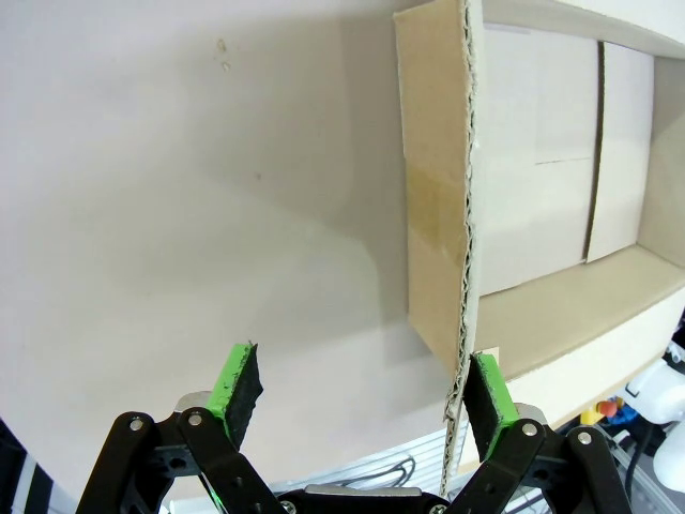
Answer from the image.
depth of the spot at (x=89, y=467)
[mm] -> 320 millimeters
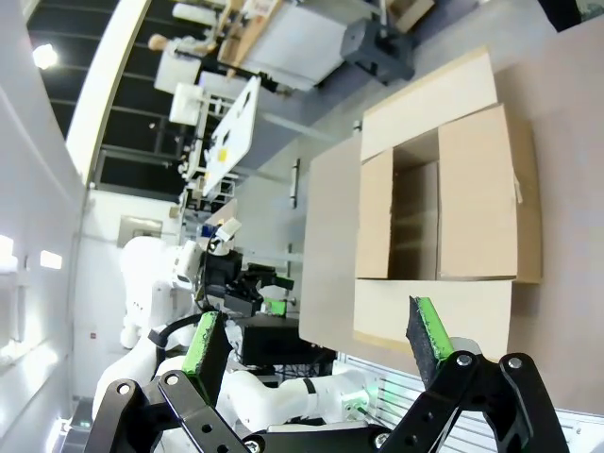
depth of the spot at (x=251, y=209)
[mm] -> 4061 millimeters
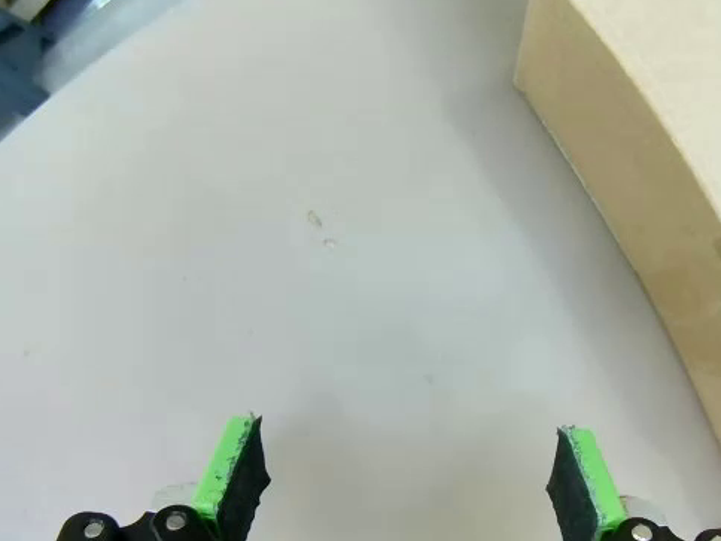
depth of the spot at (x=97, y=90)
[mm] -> 291 millimeters
